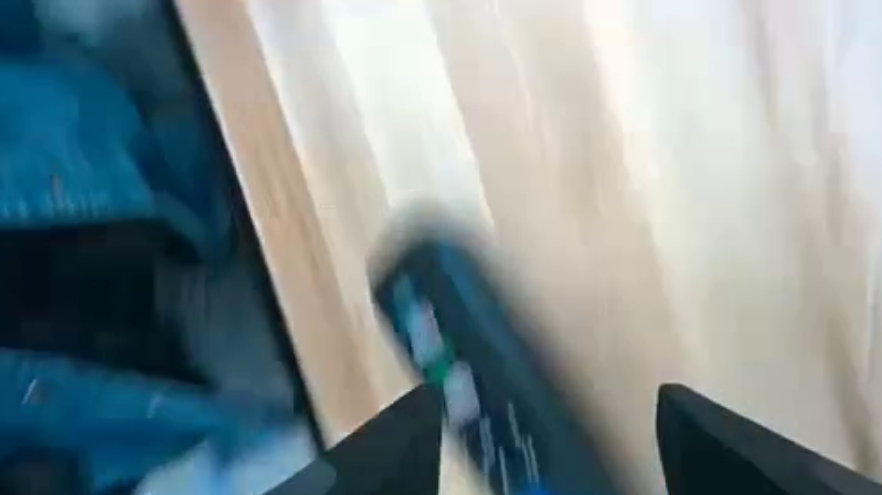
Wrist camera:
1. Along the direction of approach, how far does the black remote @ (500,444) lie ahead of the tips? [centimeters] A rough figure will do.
6 centimeters or so.
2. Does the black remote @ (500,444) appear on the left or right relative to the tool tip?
The answer is left.
